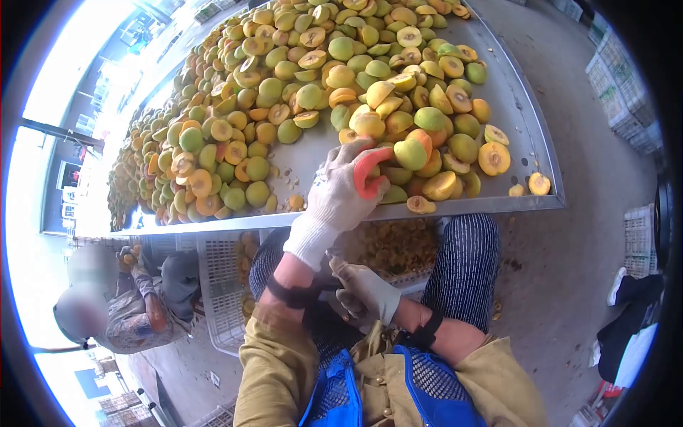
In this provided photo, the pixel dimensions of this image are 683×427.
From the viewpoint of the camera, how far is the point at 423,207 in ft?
1.069

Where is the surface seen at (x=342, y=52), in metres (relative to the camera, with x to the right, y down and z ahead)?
(0.008, -0.399, 0.404)

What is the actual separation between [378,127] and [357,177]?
0.124 meters

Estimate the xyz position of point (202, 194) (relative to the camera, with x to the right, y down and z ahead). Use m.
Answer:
(-0.326, -0.062, 0.446)

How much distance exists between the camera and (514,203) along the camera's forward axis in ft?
0.943

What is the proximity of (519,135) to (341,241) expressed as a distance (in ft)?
2.020

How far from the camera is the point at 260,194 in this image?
48.6cm

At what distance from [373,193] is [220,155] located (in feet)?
1.302

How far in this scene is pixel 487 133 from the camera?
0.325 meters

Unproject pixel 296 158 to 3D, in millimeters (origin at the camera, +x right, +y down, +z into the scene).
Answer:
(-99, -144, 484)

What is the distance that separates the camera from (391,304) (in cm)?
31.1

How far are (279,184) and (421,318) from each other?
403mm

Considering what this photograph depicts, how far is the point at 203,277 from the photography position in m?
0.719

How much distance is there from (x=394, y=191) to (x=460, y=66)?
1.156 ft

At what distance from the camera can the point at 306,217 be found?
0.306m

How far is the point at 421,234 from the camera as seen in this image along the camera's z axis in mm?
671

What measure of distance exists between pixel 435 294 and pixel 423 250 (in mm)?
355

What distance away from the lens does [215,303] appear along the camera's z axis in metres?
0.768
